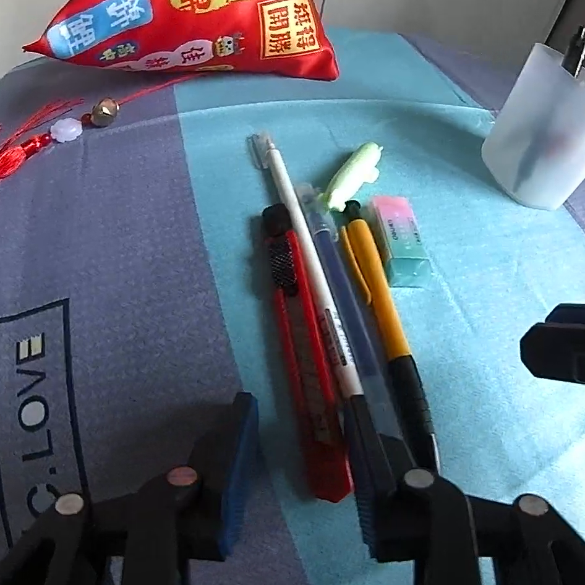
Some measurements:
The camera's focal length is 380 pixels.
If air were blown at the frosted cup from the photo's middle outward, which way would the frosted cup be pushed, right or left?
right
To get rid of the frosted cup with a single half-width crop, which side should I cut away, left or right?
right
